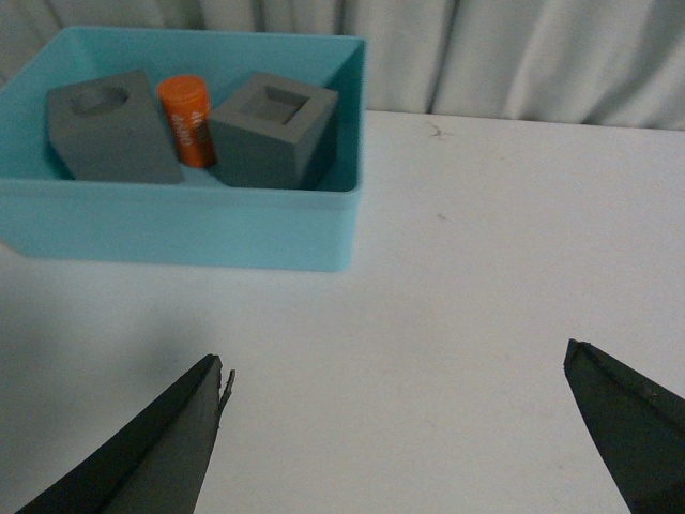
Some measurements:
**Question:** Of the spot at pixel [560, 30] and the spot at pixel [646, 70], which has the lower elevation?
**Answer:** The spot at pixel [646, 70].

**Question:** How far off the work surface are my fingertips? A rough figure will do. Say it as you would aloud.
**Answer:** Twenty-one centimetres.

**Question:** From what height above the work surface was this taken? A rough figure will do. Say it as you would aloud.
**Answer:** Thirty-one centimetres.

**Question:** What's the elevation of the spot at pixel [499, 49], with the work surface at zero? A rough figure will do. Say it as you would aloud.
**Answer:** Nine centimetres.

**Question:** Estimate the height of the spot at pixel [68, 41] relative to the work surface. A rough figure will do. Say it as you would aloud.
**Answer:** Nine centimetres.

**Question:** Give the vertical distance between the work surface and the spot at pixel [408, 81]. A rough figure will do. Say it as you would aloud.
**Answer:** Four centimetres.

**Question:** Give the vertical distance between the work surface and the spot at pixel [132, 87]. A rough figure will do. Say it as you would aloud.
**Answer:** Eight centimetres.

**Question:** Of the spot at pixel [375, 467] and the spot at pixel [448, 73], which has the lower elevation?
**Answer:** The spot at pixel [375, 467].

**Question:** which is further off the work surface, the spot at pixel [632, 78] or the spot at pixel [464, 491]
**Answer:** The spot at pixel [632, 78].

